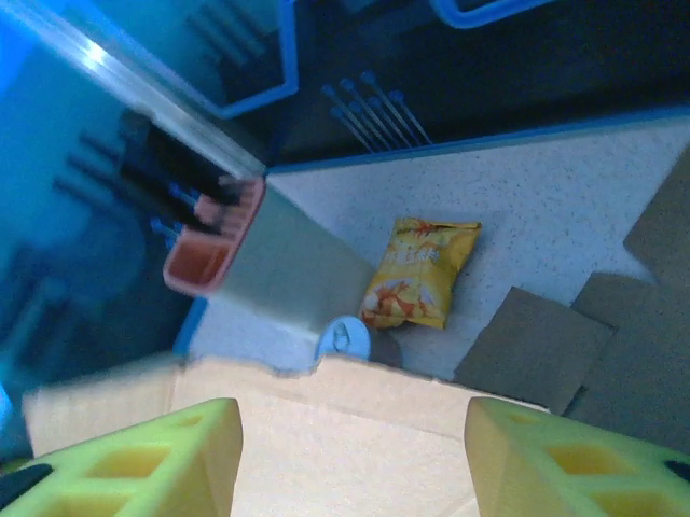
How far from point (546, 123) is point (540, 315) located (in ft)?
0.787

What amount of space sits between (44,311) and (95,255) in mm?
114

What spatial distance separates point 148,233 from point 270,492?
0.674m

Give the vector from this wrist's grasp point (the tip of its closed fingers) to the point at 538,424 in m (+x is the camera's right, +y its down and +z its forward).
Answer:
(0.033, -0.005, -0.017)

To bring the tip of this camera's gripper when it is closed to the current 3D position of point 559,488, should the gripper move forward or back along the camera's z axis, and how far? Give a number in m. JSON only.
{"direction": "back", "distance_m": 0.036}

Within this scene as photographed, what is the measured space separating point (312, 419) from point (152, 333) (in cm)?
71.1

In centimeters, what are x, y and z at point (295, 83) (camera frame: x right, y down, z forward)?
(-7.1, -25.1, 58.8)

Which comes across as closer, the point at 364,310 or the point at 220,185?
the point at 220,185

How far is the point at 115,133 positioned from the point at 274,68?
0.329 metres

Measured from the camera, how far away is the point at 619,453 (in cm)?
6.6

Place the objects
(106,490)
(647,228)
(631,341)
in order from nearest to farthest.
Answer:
(106,490), (631,341), (647,228)

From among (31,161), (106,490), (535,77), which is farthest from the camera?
(31,161)

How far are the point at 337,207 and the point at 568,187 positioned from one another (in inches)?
13.13

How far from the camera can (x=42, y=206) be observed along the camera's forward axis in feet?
2.132

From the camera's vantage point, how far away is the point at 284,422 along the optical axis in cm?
16.7

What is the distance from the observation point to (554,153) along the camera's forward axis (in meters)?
0.454

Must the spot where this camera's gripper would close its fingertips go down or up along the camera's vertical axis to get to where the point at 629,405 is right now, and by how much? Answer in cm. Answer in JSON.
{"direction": "down", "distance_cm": 7.3}

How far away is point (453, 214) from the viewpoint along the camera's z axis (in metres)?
0.507

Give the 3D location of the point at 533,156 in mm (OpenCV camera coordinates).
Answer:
(209, -119, 469)

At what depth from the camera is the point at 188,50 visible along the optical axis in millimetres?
605

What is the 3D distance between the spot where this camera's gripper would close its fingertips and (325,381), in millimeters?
58

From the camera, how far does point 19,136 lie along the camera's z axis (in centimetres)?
62.4

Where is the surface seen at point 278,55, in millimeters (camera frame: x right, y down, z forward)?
(-88, -270, 546)

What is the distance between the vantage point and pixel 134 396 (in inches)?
6.09

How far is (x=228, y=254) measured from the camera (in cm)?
39.3

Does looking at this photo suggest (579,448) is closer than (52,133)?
Yes

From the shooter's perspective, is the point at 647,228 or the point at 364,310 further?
the point at 364,310
